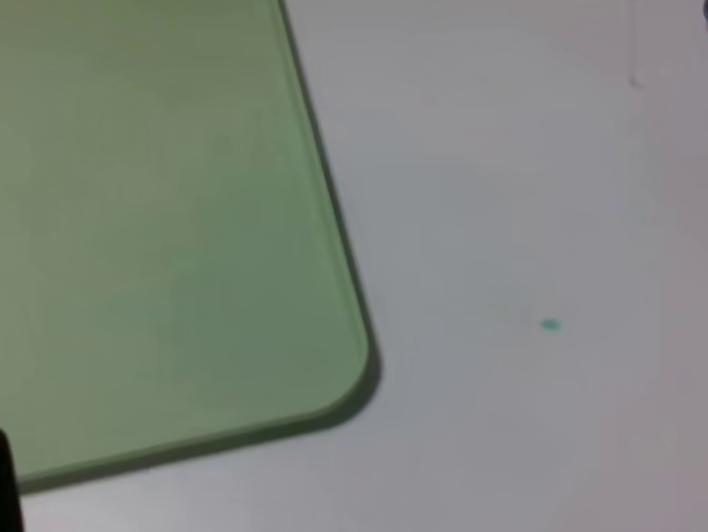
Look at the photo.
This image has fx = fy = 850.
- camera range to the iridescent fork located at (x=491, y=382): No iridescent fork in view.
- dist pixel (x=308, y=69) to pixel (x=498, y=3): 0.13 m.
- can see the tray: Yes.
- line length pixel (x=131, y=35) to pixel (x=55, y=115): 0.07 m.
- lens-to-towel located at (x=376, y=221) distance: Not in this picture.
